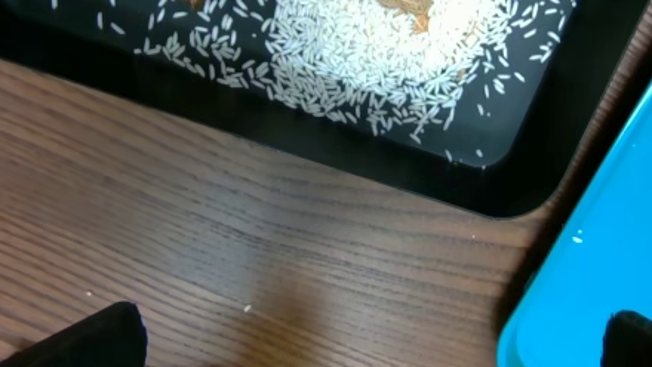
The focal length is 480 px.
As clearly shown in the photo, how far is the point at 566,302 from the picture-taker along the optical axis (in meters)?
0.260

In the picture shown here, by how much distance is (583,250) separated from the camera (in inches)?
9.76

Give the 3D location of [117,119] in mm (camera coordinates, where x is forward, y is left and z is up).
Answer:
(242, 99, 31)

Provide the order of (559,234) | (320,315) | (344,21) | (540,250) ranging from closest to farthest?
(344,21)
(559,234)
(540,250)
(320,315)

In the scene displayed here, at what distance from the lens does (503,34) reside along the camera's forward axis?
0.692 ft

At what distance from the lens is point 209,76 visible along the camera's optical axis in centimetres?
22.7

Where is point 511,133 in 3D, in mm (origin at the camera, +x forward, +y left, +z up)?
(228, -92, 24)

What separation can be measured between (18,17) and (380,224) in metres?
0.192

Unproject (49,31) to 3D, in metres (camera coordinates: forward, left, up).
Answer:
(0.223, 0.122, 0.068)

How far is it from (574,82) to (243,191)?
0.166 meters

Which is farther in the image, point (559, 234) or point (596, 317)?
point (596, 317)

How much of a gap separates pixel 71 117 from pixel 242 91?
0.279 feet

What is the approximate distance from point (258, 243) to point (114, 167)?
0.081m

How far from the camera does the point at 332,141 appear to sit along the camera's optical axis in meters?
0.217

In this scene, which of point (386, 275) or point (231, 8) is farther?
point (386, 275)

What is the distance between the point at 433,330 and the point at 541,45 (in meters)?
0.166

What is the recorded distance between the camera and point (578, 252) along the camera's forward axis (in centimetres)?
24.8

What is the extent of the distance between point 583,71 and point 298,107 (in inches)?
5.06

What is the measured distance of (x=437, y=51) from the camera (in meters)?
0.214

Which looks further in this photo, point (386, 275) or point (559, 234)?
point (386, 275)

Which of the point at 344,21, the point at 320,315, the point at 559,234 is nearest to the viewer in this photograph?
the point at 344,21

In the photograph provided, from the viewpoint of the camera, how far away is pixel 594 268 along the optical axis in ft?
0.824

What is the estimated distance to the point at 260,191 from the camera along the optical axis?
0.250 meters
